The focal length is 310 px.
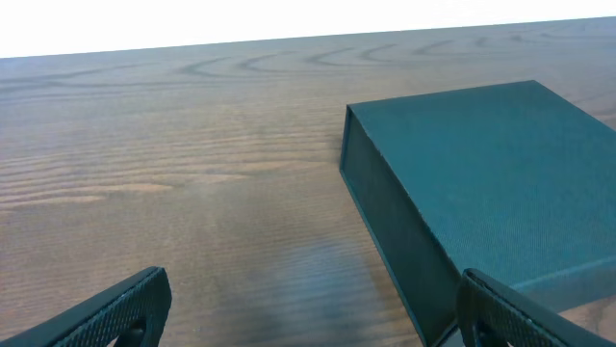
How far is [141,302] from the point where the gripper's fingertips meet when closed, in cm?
4.5

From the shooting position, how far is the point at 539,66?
538 millimetres

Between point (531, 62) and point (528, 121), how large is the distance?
38.7cm

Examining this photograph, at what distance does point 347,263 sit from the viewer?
25.4cm

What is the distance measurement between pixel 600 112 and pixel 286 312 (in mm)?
510

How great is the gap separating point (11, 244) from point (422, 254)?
1.056 feet

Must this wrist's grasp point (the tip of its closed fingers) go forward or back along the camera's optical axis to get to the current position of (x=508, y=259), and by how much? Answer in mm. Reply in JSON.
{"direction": "forward", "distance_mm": 71}

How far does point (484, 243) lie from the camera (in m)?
0.173

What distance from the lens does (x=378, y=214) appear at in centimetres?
25.1

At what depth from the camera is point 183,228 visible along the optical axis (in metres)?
0.271

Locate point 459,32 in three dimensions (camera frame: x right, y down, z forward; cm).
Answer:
(30.8, -29.3, 63.9)

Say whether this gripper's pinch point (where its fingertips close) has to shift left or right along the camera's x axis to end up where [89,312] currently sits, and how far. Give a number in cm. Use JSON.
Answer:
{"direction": "left", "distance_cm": 4.5}

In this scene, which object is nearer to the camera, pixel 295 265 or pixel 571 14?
pixel 295 265

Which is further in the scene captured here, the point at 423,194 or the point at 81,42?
the point at 81,42

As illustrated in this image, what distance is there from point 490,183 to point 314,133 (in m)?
0.212

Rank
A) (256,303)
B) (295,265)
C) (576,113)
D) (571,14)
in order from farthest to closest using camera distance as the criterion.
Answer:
(571,14) > (576,113) > (295,265) > (256,303)

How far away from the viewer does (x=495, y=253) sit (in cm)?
16.9

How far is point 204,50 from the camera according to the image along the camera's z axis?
20.95 inches

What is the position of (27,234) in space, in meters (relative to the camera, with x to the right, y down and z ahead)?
(-0.240, 0.051, 0.262)

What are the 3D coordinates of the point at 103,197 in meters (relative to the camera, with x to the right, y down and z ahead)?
(-0.196, 0.022, 0.294)

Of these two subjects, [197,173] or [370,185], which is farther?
[197,173]

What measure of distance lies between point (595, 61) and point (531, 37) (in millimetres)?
124

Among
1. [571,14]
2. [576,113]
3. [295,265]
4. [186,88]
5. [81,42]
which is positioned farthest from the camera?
[571,14]

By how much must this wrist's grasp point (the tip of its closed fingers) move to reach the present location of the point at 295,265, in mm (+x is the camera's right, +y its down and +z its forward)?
(-11, 39, 155)

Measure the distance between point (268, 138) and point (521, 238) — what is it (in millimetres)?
267

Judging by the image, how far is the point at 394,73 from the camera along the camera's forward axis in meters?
0.495

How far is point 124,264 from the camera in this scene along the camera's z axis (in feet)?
0.806
